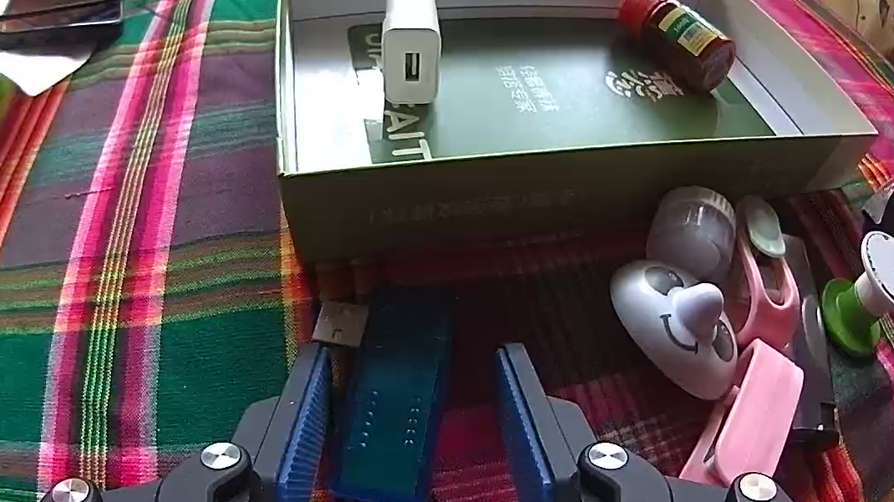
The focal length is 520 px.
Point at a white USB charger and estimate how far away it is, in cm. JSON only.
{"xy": [412, 43], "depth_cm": 17.4}
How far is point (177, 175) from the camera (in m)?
0.171
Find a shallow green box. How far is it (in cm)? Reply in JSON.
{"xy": [551, 126], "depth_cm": 18.9}
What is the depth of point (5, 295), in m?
0.136
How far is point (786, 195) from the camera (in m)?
0.171
